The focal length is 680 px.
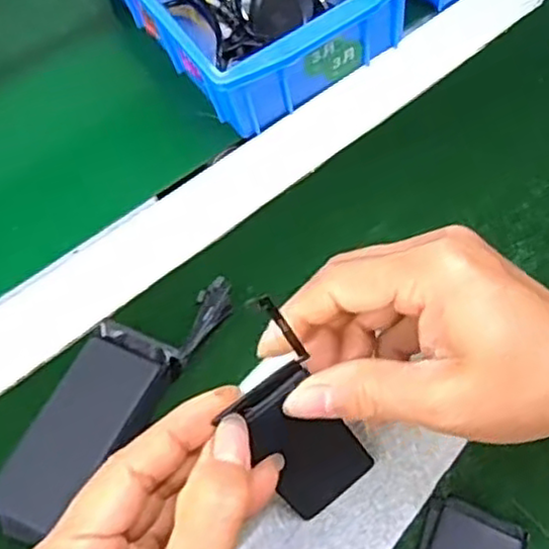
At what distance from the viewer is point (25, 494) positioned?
0.311 m

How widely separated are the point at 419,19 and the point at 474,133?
10.1 cm

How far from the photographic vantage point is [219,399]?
0.260 m

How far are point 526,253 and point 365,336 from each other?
11.6 cm

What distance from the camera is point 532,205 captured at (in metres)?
0.346

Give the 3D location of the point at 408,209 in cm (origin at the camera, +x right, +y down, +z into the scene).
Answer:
(7.3, -3.5, 35.9)

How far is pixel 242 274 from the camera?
0.365 metres

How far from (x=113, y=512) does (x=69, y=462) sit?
0.080 metres

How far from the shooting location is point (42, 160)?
0.520 meters

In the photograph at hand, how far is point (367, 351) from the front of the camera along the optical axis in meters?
0.279

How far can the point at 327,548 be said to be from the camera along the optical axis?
305 mm

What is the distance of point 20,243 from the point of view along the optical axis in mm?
541

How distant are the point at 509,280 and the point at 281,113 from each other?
204mm

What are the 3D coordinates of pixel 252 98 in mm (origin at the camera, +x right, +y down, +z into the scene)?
(-11, -95, 364)

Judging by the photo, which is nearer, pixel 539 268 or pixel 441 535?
pixel 441 535

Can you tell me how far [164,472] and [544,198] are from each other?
9.03 inches

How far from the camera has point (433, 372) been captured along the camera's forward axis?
0.752ft

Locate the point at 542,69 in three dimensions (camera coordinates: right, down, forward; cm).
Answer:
(16.4, -12.6, 38.3)

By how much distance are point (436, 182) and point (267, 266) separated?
0.102 metres
